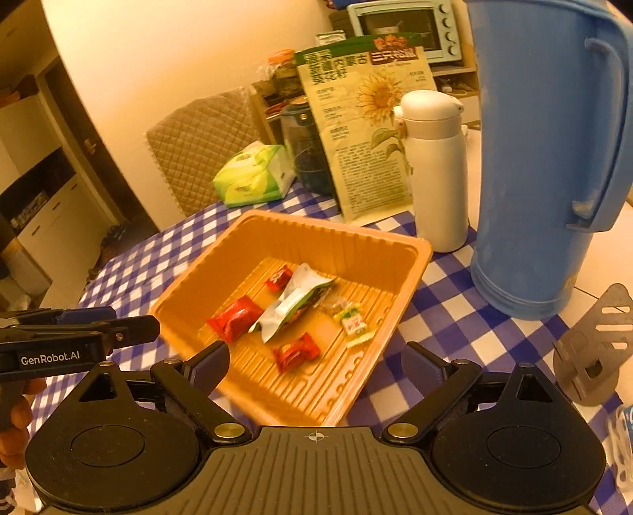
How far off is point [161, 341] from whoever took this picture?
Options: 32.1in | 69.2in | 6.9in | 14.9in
14.9in
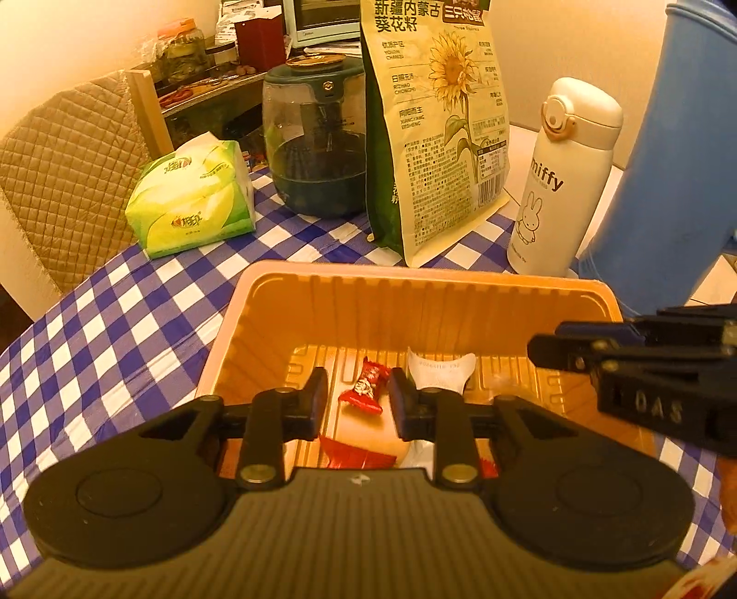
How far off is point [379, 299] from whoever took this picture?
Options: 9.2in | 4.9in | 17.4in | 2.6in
9.2in
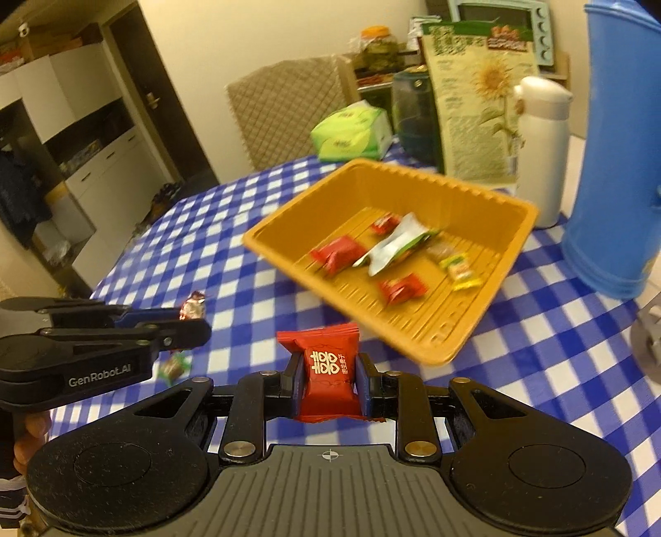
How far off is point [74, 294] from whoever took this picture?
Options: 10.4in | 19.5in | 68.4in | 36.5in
68.4in
